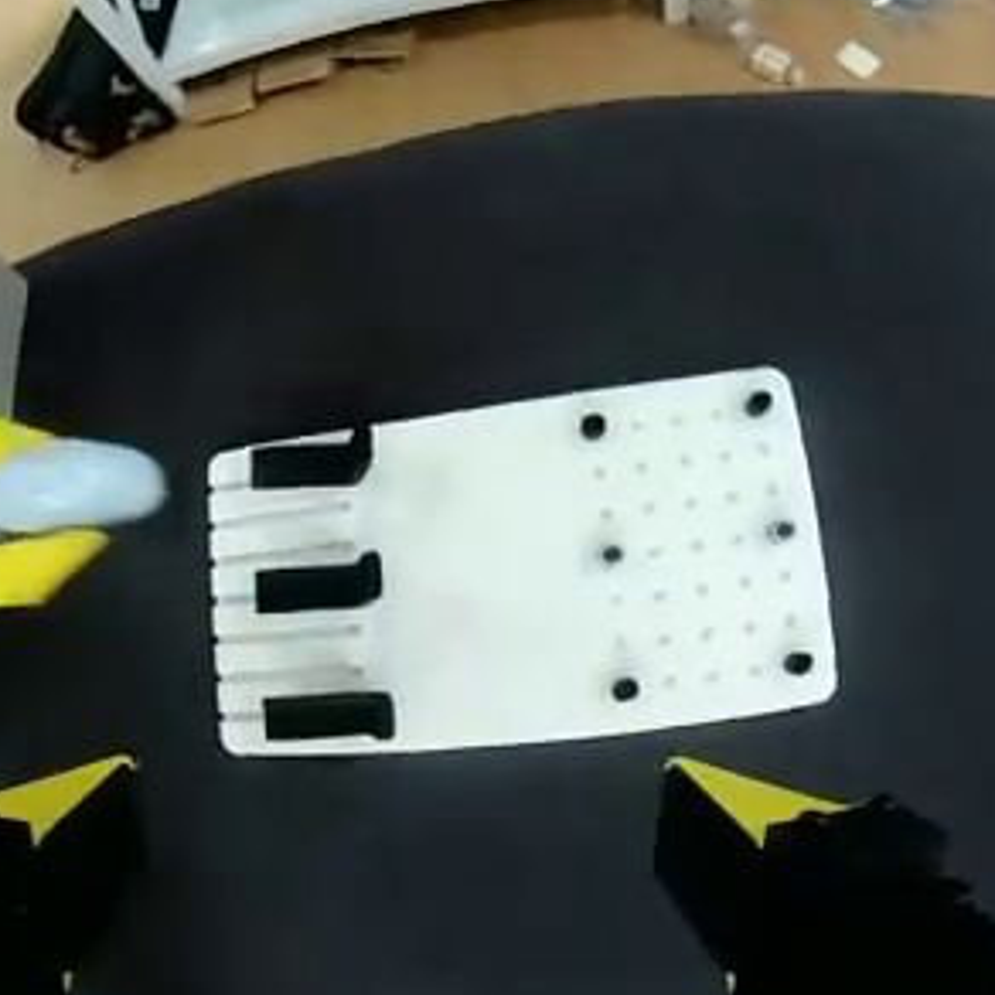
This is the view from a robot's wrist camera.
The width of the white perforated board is 15.6 cm.
